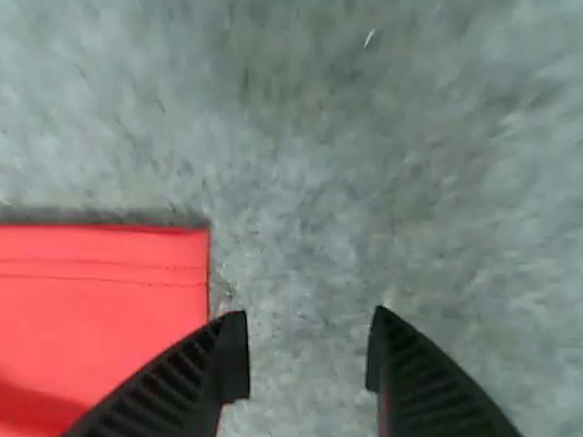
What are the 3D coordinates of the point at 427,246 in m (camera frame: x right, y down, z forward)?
(0.044, 0.009, 0.185)

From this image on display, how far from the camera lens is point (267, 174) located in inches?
7.12

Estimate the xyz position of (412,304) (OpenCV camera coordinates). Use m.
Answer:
(0.040, 0.028, 0.189)

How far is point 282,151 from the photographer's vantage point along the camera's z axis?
0.589ft

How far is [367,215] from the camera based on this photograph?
0.601ft

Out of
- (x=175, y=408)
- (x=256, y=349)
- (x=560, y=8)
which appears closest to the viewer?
(x=175, y=408)

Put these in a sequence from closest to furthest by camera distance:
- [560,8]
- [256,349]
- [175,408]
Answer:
[175,408], [560,8], [256,349]

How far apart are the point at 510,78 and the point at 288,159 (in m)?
0.07

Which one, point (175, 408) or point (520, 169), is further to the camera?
point (520, 169)

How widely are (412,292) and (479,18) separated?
0.285 feet

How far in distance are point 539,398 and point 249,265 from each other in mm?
109

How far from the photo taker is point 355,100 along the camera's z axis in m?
0.18

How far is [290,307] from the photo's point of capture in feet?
0.62

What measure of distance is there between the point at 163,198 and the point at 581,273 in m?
0.14

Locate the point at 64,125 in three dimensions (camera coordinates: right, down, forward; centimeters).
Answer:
(-7.1, -2.9, 17.9)

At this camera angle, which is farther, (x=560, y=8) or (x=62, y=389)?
(x=62, y=389)

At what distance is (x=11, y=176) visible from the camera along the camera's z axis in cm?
18.2

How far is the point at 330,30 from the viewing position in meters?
0.17

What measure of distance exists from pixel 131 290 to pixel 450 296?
0.11 meters

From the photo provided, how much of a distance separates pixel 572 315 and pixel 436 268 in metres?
0.05

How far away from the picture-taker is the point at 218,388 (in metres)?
0.12

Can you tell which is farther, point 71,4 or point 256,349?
point 256,349

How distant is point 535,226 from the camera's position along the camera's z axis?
183 millimetres
